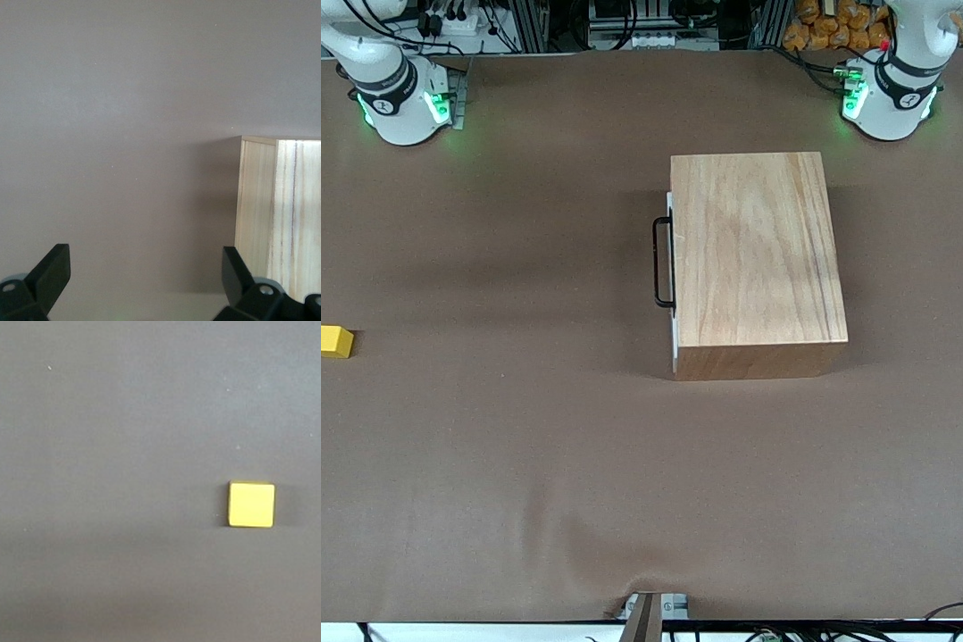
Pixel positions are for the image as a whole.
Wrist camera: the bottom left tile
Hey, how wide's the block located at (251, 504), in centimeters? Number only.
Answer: 6.0
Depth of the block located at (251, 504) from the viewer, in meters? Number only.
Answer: 0.617
